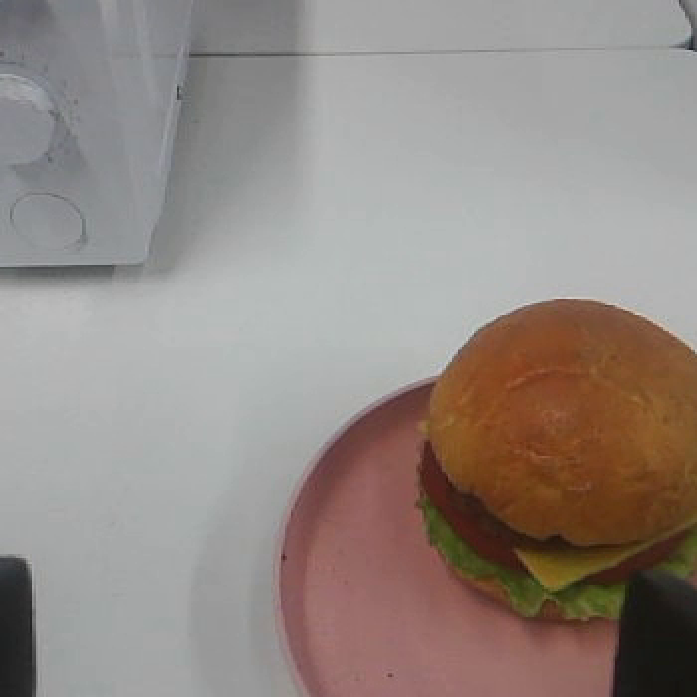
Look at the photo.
<question>To slide the round button at [44, 220] horizontally in the image until it touches the burger, which way does the round button at [44, 220] move, left or right?
A: right
B: left</question>
<answer>A: right</answer>
<question>The arm sets a ruler down so it separates the round button at [44, 220] from the burger. Which side of the ruler is the burger on in the image, right or left?
A: left
B: right</question>
<answer>B: right</answer>
<question>If the picture were flipped upside down, would the round button at [44, 220] be above the burger?
A: no
B: yes</question>
<answer>A: no</answer>
<question>Does the round button at [44, 220] fail to be nearer the camera than the burger?
A: no
B: yes</question>
<answer>B: yes</answer>
